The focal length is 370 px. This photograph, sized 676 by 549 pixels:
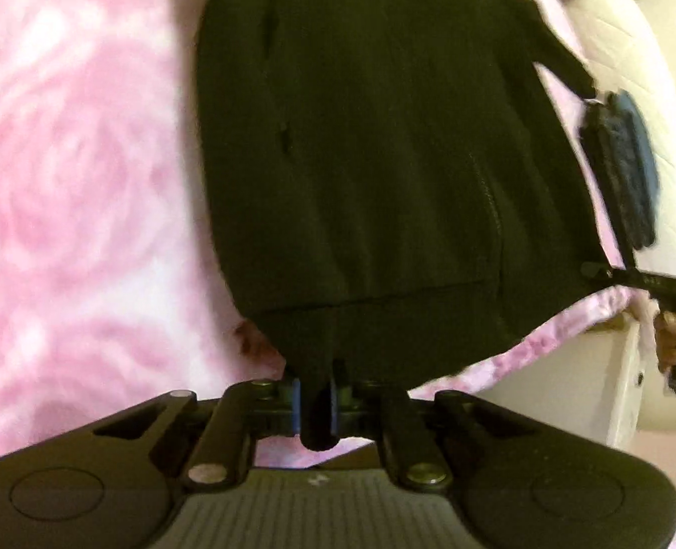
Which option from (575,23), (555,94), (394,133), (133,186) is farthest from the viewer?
(575,23)

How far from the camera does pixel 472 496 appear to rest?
5.4cm

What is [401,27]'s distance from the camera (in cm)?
27.6

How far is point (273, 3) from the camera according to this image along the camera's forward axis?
0.669 ft

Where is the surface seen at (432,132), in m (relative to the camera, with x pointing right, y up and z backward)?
(0.076, 0.114, -0.277)

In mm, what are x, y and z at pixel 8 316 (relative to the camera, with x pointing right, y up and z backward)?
(-155, -18, -124)

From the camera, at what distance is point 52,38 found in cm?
13.0

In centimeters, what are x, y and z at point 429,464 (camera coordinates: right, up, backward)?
(1.8, -3.7, -6.5)

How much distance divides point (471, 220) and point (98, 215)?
10.18 inches

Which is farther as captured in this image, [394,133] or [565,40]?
[565,40]

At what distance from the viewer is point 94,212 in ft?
0.510

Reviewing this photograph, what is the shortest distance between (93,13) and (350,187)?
8.04 inches

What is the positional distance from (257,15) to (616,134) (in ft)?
2.370

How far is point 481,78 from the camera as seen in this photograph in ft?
1.044

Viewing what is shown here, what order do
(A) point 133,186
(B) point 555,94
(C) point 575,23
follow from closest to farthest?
(A) point 133,186 → (B) point 555,94 → (C) point 575,23

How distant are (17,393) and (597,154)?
86.4 cm

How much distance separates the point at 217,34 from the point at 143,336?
177 millimetres

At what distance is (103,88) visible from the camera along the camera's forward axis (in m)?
0.157

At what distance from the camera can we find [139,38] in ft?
0.550

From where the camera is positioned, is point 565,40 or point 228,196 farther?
point 565,40

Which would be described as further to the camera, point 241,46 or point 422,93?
point 422,93

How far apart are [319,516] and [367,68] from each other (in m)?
0.260

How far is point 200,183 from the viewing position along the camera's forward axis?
189 mm
